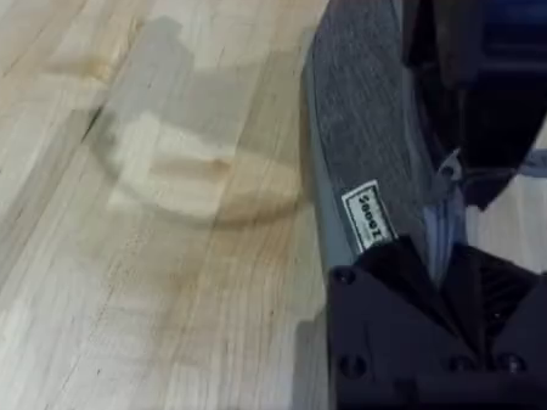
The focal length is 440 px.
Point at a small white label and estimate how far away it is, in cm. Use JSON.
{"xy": [366, 212], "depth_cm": 21.9}
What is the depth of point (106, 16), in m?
0.324
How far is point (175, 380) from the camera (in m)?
0.211
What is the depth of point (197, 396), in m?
0.209
